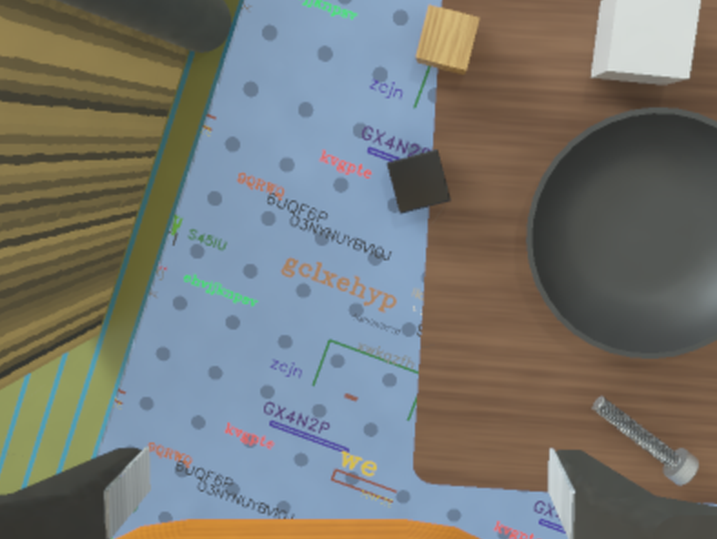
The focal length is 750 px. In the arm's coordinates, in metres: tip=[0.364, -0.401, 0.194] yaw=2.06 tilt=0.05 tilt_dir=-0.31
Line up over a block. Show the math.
Block: pixel (419, 181)
Going straight down, the gripper lands at: (406, 260)
Offset right in the picture ≈ 0.008 m
Offset up in the picture ≈ 0.047 m
Picture right, in the arm's axes = (cos(yaw), sin(yaw)) = (cos(2.06), sin(2.06)) = (-0.470, 0.883)
Picture up, in the arm's axes = (-sin(yaw), cos(yaw)) = (-0.883, -0.470)
Move = offset right · picture right + offset up · picture up = 0.008 · (-0.470, 0.883) + 0.047 · (-0.883, -0.470) = (-0.045, -0.015) m
New position = tip + move = (0.364, -0.401) + (-0.045, -0.015) = (0.319, -0.416) m
Length of the move = √((-0.045)² + (-0.015)²) = 0.047 m
Lined up to begin with (within 0.02 m)? 0.047 ≥ 0.02, so no
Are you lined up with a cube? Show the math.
Cube: pixel (645, 35)
Going straight down, the gripper lands at: (406, 260)
Offset right in the picture ≈ 0.117 m
Offset up in the picture ≈ 0.120 m
Picture right, in the arm's axes = (cos(yaw), sin(yaw)) = (cos(2.06), sin(2.06)) = (-0.470, 0.883)
Picture up, in the arm's axes = (-sin(yaw), cos(yaw)) = (-0.883, -0.470)
Move = offset right · picture right + offset up · picture up = 0.117 · (-0.470, 0.883) + 0.120 · (-0.883, -0.470) = (-0.161, 0.047) m
New position = tip + move = (0.364, -0.401) + (-0.161, 0.047) = (0.203, -0.354) m
Length of the move = √((-0.161)² + 0.047²) = 0.168 m
Lined up (within 0.02 m)? 0.168 ≥ 0.02, so no
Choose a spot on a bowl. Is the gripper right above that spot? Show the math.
Bowl: pixel (654, 232)
Going straight down, the gripper lands at: (406, 260)
Offset right in the picture ≈ 0.137 m
Offset up in the picture ≈ 0.020 m
Picture right, in the arm's axes = (cos(yaw), sin(yaw)) = (cos(2.06), sin(2.06)) = (-0.470, 0.883)
Picture up, in the arm's axes = (-sin(yaw), cos(yaw)) = (-0.883, -0.470)
Move = offset right · picture right + offset up · picture up = 0.137 · (-0.470, 0.883) + 0.020 · (-0.883, -0.470) = (-0.082, 0.112) m
New position = tip + move = (0.364, -0.401) + (-0.082, 0.112) = (0.282, -0.289) m
Length of the move = √((-0.082)² + 0.112²) = 0.139 m
Lined up (within 0.02 m)? 0.139 ≥ 0.02, so no
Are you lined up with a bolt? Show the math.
Bolt: pixel (672, 459)
Going straight down, the gripper lands at: (406, 260)
Offset right in the picture ≈ 0.152 m
Offset up in the picture ≈ -0.109 m
Picture right, in the arm's axes = (cos(yaw), sin(yaw)) = (cos(2.06), sin(2.06)) = (-0.470, 0.883)
Picture up, in the arm's axes = (-sin(yaw), cos(yaw)) = (-0.883, -0.470)
Move = offset right · picture right + offset up · picture up = 0.152 · (-0.470, 0.883) + (-0.109) · (-0.883, -0.470) = (0.025, 0.185) m
New position = tip + move = (0.364, -0.401) + (0.025, 0.185) = (0.389, -0.216) m
Length of the move = √(0.025² + 0.185²) = 0.187 m
Lined up (within 0.02 m)? 0.187 ≥ 0.02, so no
